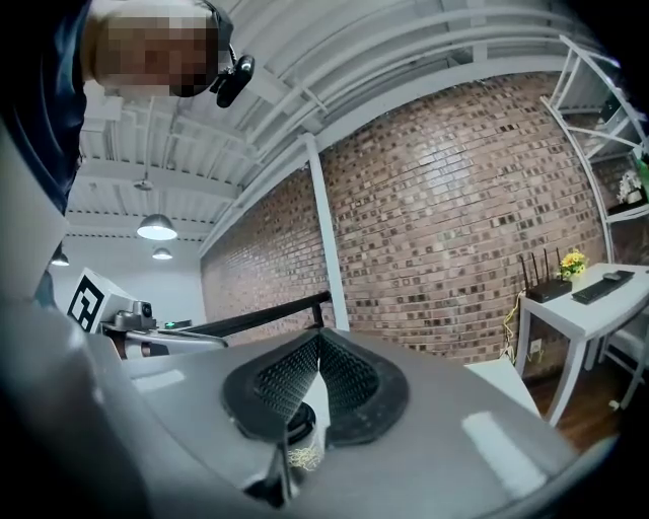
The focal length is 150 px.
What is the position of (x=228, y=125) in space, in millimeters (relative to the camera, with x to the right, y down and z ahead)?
(-1032, -1393, 1181)

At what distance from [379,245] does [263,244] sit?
4.798 ft

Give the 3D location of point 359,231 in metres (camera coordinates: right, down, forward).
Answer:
(0.271, -0.176, 1.154)

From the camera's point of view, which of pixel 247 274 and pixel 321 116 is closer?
pixel 321 116

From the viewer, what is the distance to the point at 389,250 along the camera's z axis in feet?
3.337

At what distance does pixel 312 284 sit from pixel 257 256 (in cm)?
102.9

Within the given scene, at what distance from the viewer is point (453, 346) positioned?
28.40 inches

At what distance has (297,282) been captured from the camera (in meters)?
1.532

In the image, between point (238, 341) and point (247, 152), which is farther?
point (238, 341)

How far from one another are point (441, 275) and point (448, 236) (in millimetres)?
244

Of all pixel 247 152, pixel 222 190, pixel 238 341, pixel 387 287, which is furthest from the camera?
pixel 238 341

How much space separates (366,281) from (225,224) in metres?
2.872

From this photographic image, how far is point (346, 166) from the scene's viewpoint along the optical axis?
1.214 metres

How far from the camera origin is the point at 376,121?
1022 mm

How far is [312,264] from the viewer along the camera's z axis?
1.421 meters

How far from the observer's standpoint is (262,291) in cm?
191.5

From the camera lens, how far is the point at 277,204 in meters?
1.736
